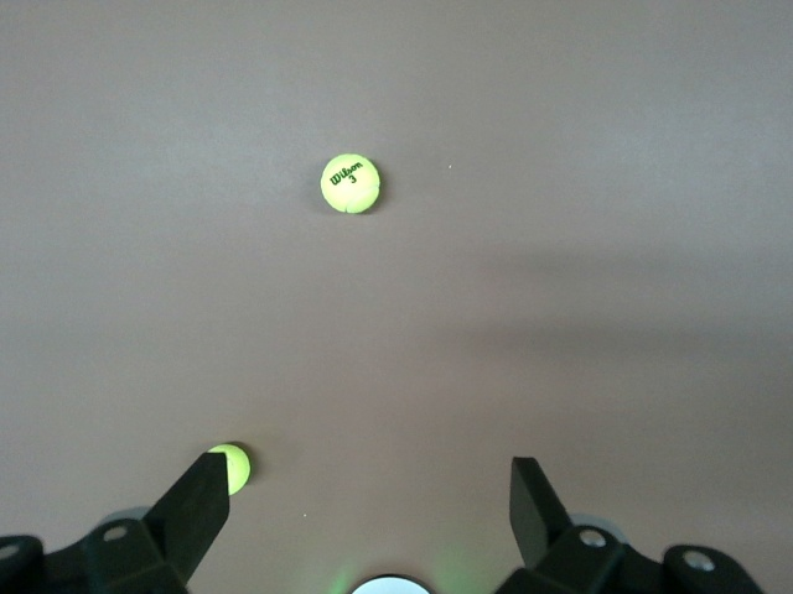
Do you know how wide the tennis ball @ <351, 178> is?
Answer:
6.7 centimeters.
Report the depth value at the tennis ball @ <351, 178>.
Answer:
54.0 centimeters.
